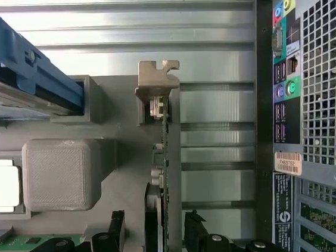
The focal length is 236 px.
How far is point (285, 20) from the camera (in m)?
0.194
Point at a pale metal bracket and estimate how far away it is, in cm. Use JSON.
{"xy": [156, 74], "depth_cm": 10.9}
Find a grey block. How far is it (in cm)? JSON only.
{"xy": [53, 174], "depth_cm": 9.0}
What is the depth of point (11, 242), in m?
0.215
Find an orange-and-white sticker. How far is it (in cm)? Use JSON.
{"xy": [288, 162], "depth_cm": 19.5}
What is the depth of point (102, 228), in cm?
22.8
